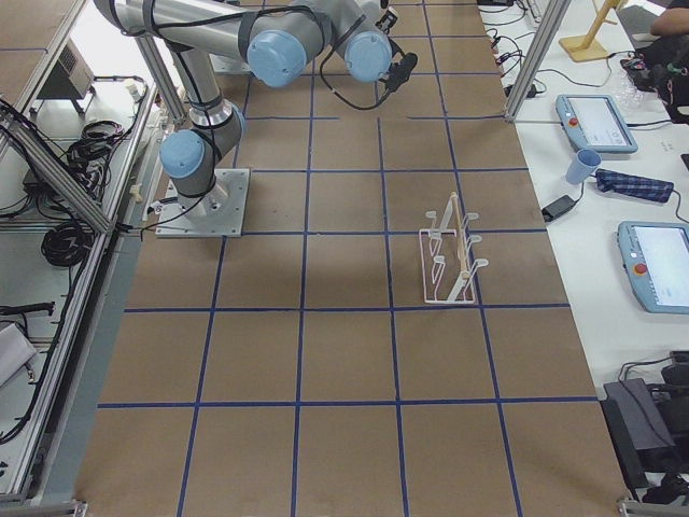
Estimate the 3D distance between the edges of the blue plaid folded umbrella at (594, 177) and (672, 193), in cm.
24.1
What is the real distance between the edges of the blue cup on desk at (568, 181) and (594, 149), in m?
0.125
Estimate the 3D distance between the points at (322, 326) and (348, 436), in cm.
26.9
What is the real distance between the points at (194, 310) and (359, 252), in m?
0.477
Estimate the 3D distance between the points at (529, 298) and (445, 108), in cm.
76.1
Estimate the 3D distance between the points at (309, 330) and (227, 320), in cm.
22.0
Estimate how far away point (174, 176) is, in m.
1.049
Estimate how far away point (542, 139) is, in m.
1.462
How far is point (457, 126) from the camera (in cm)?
139.4
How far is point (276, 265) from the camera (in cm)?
112.7
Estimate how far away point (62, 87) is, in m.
2.216
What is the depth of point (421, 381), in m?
0.967
